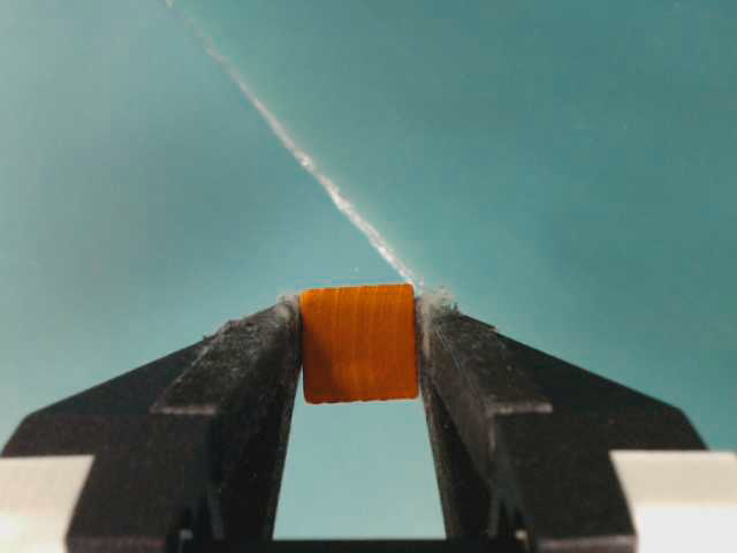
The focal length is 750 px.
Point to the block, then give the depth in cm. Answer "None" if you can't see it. column 358, row 341, 14 cm
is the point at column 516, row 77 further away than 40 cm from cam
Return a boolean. false
